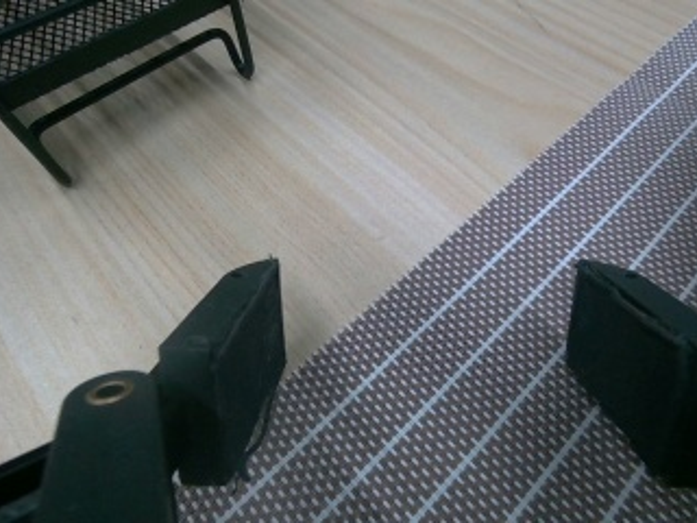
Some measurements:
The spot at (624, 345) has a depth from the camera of 0.071 metres.
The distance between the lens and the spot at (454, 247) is 0.118 metres.
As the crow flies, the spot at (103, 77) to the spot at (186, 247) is 0.077 metres.
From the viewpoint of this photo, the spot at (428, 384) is 0.101 metres away.
